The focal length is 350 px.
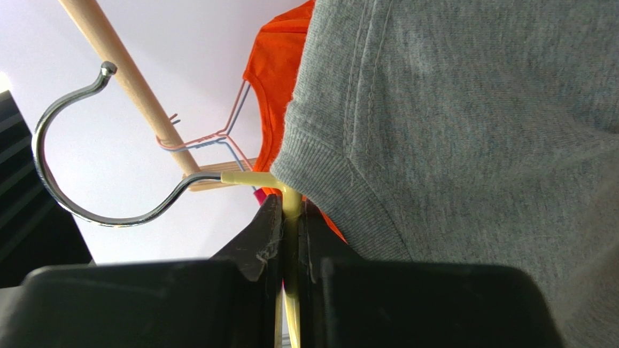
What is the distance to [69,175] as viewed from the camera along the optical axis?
0.778 metres

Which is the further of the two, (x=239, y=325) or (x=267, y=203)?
(x=267, y=203)

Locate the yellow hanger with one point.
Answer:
[291,210]

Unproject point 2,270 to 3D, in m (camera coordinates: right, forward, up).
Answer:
(-1.508, 1.618, -0.477)

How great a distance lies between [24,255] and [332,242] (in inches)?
91.57

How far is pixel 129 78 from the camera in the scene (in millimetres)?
397

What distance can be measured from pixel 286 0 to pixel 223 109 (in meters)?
0.254

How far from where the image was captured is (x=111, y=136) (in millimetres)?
743

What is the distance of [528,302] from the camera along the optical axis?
33mm

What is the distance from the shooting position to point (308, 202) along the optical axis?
13.1 cm

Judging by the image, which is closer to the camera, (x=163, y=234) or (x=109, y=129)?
(x=109, y=129)

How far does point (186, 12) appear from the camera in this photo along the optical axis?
24.64 inches

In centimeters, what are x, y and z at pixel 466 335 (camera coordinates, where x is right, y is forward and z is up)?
(1.4, 3.1, -1.4)

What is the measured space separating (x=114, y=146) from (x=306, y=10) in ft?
1.690

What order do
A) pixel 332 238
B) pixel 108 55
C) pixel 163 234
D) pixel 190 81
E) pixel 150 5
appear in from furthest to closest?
pixel 163 234
pixel 190 81
pixel 150 5
pixel 108 55
pixel 332 238

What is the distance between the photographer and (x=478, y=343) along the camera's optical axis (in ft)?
0.101

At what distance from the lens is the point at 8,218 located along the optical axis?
5.908 ft

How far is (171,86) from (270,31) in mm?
259
